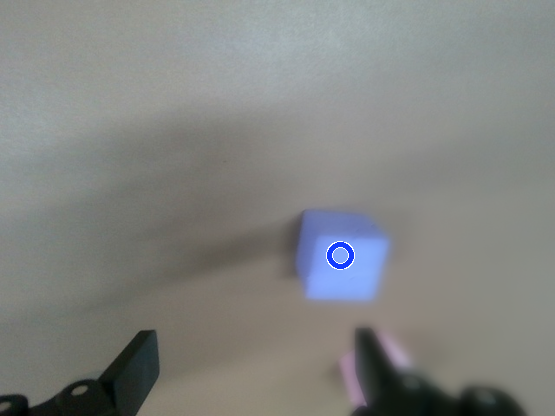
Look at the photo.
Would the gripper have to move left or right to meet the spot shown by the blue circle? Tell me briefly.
Right!

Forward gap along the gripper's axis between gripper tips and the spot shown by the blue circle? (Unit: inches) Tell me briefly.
About 4.2 inches, forward only.

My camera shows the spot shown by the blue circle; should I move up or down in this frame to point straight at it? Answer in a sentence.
Move up in the image.

